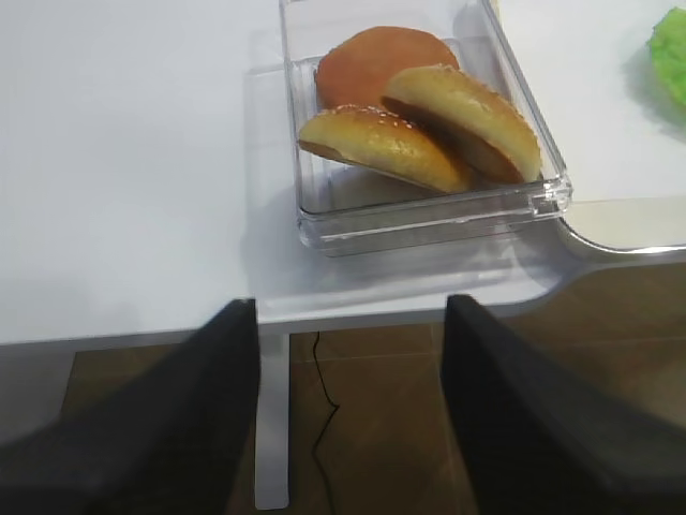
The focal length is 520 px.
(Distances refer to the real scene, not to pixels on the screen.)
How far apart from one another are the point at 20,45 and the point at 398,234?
349 mm

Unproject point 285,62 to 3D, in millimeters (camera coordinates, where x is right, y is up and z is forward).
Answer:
(-43, 124, 383)

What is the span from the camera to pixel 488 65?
1.167 feet

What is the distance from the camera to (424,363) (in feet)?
3.548

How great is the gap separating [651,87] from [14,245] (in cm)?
41.4

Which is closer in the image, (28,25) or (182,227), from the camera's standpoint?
(182,227)

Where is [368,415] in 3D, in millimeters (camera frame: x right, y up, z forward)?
(47, -360, 1040)

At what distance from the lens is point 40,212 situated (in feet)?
1.065

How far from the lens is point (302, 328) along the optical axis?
285 millimetres

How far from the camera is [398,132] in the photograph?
24.1 centimetres

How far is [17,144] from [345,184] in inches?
8.90

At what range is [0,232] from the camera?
0.318m

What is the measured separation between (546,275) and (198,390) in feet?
0.794

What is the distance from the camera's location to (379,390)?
106.4 centimetres

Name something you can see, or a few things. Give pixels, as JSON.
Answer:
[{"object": "clear box", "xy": [429, 220]}]

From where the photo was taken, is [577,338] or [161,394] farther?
[577,338]

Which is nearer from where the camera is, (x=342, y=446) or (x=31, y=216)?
(x=31, y=216)

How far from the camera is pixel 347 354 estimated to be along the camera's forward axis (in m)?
1.107
